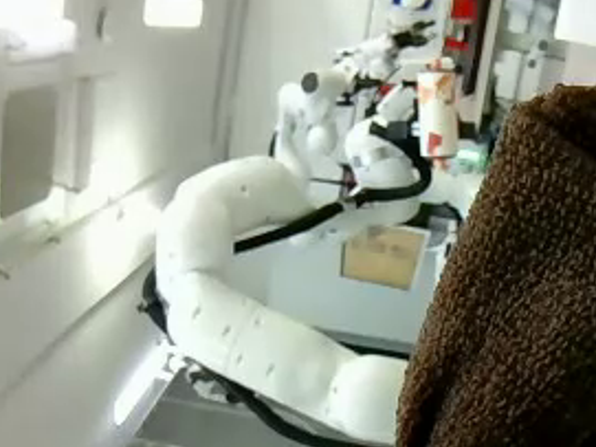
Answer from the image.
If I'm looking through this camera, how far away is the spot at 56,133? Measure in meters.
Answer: 3.410 m
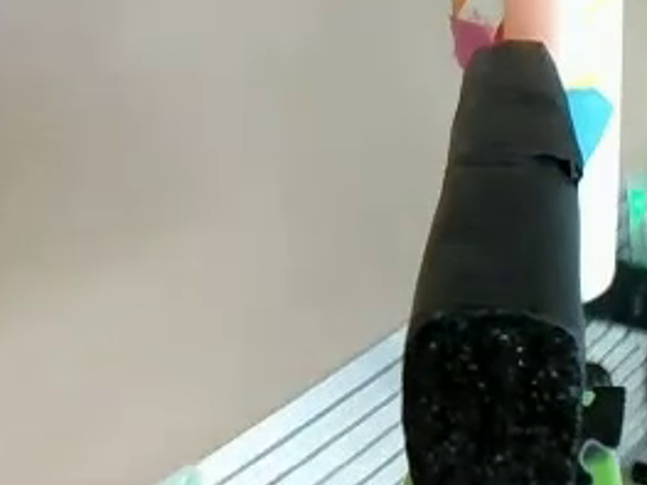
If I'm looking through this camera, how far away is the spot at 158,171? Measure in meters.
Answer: 0.425 m
